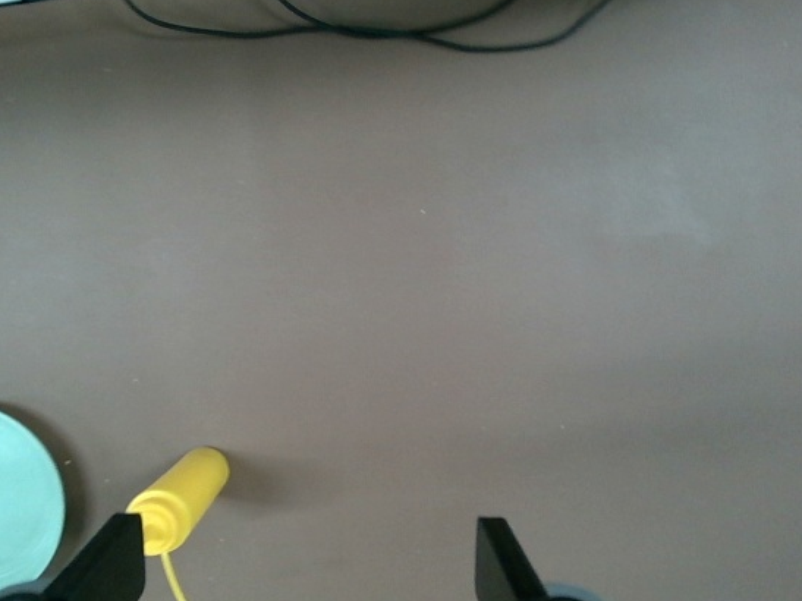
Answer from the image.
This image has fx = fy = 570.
<question>How far ahead of the fingertips, along the gripper's axis, is the bottle seen at x=175, y=503?
a: 16.7 cm
b: 24.1 cm</question>
<answer>b</answer>
<question>Camera view: the bottle seen at x=175, y=503 left or right of the gripper?
a: right
b: left</question>
<answer>b</answer>
